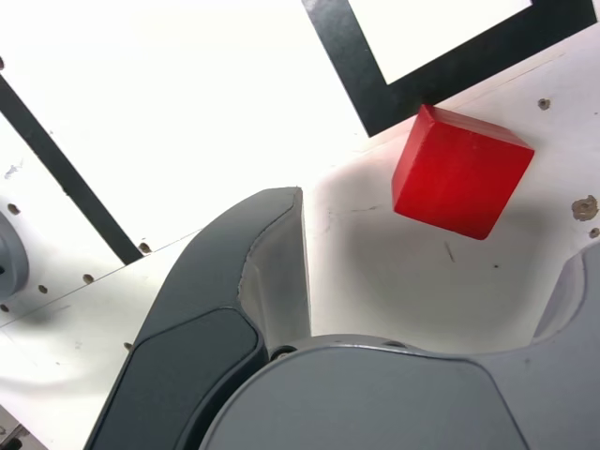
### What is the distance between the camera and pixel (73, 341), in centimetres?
approx. 31 cm

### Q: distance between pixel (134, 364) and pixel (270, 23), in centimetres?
approx. 16 cm

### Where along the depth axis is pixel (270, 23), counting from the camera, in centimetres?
approx. 17 cm

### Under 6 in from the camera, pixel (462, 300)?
no

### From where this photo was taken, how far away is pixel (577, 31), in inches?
approx. 6 in

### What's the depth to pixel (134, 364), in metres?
approx. 0.07 m

